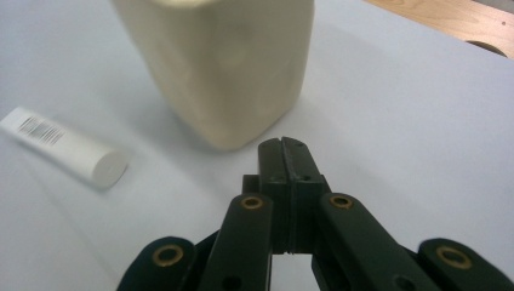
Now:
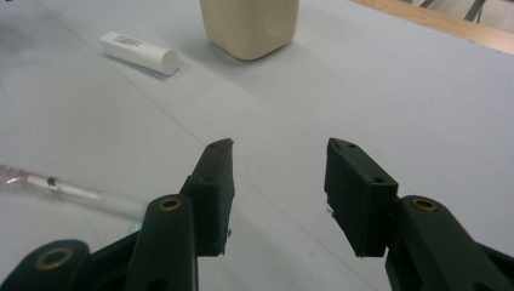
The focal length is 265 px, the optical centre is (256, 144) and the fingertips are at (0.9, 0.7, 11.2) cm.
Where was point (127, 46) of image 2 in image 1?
[39, 143]
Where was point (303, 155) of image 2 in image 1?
out of view
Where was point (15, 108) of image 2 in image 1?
out of view
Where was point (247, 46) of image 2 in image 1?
[230, 137]
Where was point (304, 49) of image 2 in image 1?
[315, 110]
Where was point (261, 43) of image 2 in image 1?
[250, 127]
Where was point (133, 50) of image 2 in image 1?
[48, 151]
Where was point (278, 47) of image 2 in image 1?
[277, 119]
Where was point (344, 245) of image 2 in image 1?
out of view
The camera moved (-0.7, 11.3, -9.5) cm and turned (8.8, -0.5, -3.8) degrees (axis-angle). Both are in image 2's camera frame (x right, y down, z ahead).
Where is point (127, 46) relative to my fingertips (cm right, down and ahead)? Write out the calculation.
Match in image 1: (39, 143)
Lens distortion: small
Corrected for the turn = (39, 143) rotated by (-8.8, 0.5, 3.8) degrees = (41, 169)
Shift in y = 169 - 46 = 123 px
Pixels from centre = 169 - 144 = 25 px
Depth = (focal length * move down - pixels from centre * move ahead) / shift = (265 * 11.3 - 25 * (-9.5)) / 123 = (2994.5 - (-237.5)) / 123 = 3232 / 123 = 26.3 cm
Right of the camera ≈ -12.9 cm
Down from the camera ≈ -9.9 cm
From the fingertips = (right, down, depth) - fingertips = (-12.9, -9.9, 26.3) - (0.9, 0.7, 11.2) = (-13.8, -10.6, 15.1) cm
Between the fingers? no
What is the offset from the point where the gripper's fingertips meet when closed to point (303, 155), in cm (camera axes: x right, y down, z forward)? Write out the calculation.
Match in image 1: out of view, so can't triangulate
Depth by eye ≈ 19.8 cm
Right of the camera = (x - centre x) * depth / focal length = (303 - 256) * 19.8 / 265 = 3.5 cm
Down from the camera = (y - centre y) * depth / focal length = (155 - 144) * 19.8 / 265 = 0.8 cm
From the fingertips = (right, down, depth) - fingertips = (3.5, 0.8, 19.8) - (0.9, 0.7, 11.2) = (2.6, 0.1, 8.6) cm
Between the fingers? no
